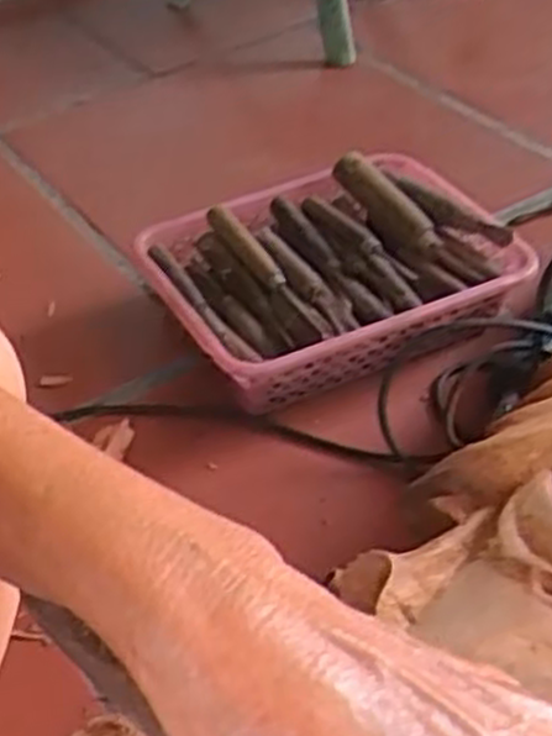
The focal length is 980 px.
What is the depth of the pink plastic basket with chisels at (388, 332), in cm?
92.4
